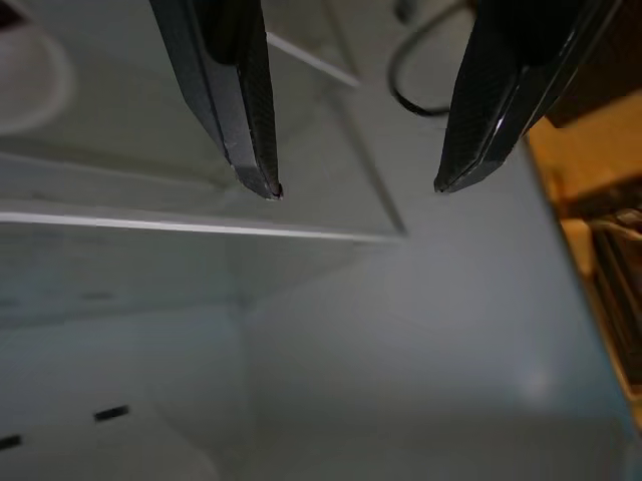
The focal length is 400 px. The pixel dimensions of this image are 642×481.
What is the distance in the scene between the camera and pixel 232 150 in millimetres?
84

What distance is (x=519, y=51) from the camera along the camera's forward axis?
68mm

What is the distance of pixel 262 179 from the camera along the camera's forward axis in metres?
0.093

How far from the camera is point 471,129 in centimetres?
8.6

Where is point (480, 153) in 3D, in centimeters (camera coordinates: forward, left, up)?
(8.5, -3.4, 2.0)

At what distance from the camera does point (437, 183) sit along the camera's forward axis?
11.3 cm

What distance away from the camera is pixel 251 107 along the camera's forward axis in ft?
0.243

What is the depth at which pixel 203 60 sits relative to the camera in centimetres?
6.6

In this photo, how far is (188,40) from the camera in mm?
64

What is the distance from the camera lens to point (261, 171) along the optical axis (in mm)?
89
